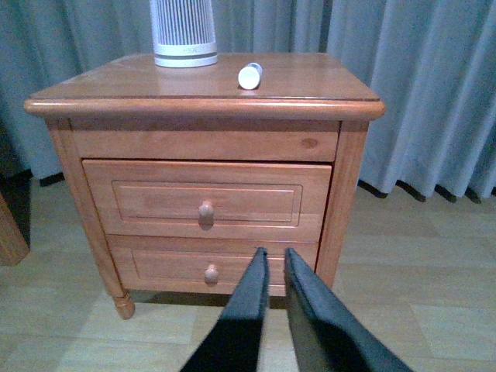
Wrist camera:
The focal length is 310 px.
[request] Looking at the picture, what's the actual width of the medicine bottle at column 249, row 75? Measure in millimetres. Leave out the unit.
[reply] 30
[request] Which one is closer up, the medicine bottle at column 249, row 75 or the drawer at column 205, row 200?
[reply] medicine bottle
